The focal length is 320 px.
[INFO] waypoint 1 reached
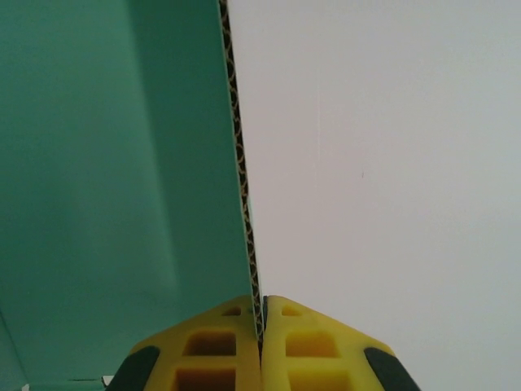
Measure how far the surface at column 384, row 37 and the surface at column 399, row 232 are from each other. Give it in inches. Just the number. 9.4
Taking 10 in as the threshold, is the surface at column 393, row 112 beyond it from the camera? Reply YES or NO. YES
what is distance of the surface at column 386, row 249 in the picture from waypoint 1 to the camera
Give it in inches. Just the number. 16.9
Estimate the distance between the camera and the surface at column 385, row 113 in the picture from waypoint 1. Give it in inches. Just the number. 15.0
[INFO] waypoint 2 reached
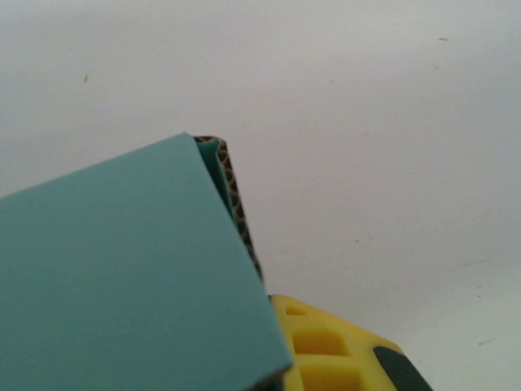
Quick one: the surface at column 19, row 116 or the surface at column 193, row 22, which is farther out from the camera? surface at column 193, row 22
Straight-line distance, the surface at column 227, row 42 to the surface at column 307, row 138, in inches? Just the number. 2.7
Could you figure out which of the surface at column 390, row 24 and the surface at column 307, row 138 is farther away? surface at column 390, row 24
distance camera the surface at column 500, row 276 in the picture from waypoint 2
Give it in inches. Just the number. 5.7
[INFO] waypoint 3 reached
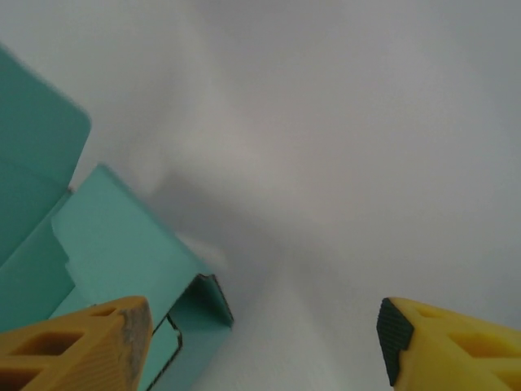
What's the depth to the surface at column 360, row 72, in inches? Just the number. 8.1
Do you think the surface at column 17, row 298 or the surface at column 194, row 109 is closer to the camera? surface at column 17, row 298
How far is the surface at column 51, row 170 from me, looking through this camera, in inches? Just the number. 6.0
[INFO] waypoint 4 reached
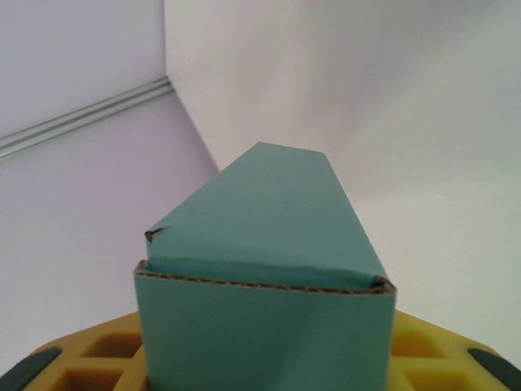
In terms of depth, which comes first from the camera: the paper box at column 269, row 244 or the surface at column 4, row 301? paper box at column 269, row 244
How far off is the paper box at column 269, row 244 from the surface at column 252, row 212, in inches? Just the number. 0.6
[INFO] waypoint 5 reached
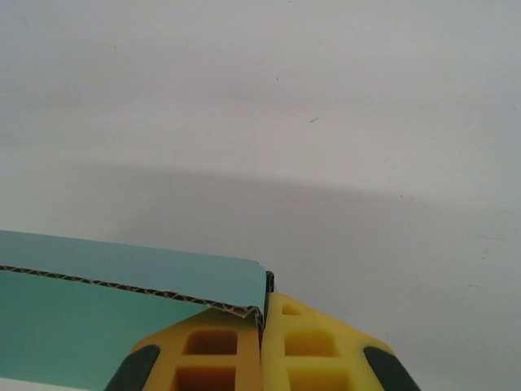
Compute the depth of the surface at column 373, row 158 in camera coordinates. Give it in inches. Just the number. 9.4
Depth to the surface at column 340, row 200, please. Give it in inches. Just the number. 8.9
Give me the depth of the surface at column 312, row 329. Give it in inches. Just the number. 2.8
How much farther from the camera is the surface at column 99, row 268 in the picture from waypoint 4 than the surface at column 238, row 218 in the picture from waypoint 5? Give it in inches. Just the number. 16.1
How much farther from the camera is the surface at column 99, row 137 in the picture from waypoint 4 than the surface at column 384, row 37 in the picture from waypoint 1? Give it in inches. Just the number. 13.5
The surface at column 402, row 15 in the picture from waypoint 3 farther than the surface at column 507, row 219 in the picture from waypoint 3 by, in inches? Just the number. 1.7
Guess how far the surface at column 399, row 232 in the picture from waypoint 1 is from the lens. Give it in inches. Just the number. 16.5
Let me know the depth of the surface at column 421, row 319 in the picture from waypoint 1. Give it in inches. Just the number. 17.8
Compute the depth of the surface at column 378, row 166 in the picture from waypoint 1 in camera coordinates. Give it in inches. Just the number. 15.7
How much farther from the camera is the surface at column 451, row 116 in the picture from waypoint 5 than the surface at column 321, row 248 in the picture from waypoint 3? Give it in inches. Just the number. 2.5
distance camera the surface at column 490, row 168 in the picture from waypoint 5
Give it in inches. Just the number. 8.6
